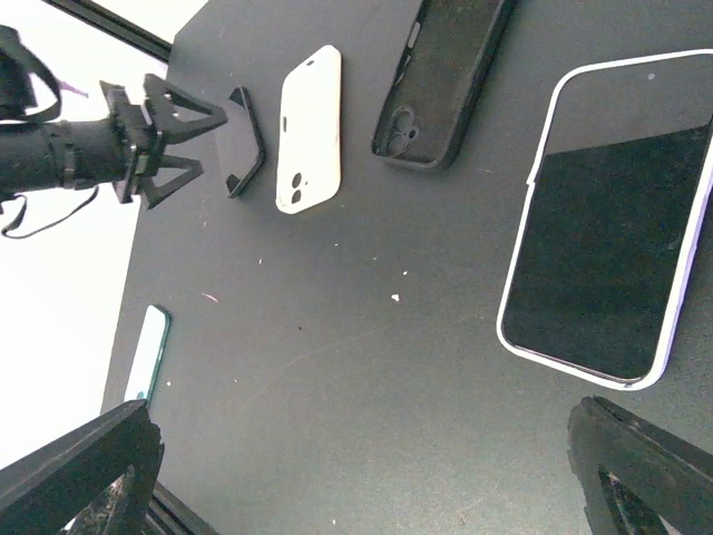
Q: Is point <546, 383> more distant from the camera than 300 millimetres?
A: No.
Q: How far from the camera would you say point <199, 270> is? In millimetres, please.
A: 529
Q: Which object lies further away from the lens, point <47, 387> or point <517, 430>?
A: point <47, 387>
